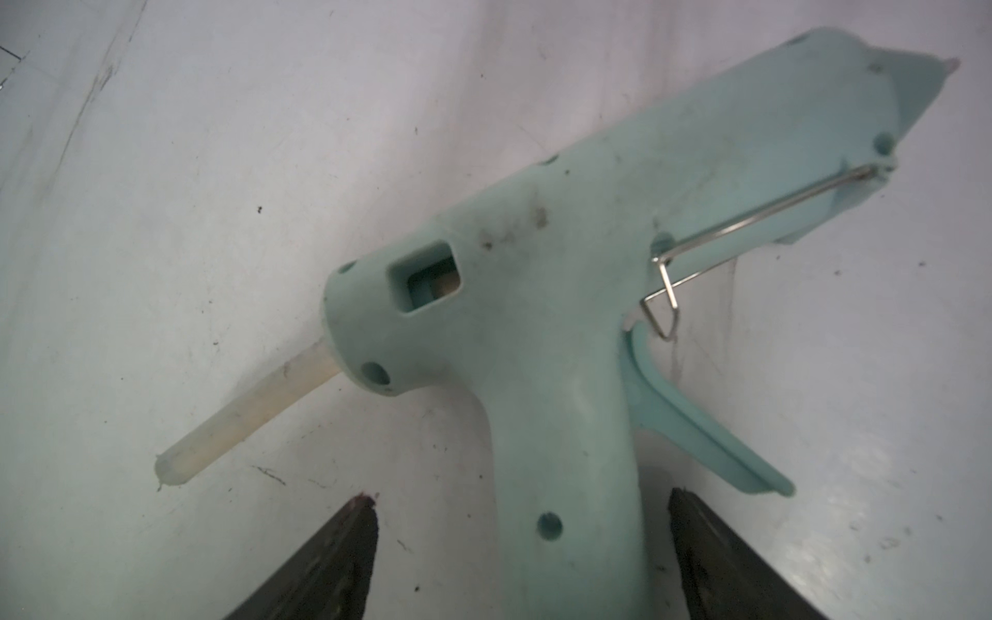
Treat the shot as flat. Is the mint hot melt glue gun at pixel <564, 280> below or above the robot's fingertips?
above
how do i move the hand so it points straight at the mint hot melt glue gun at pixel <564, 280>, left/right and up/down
right: 0.012 m and up: 0.059 m
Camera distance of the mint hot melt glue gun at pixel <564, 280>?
0.077 m
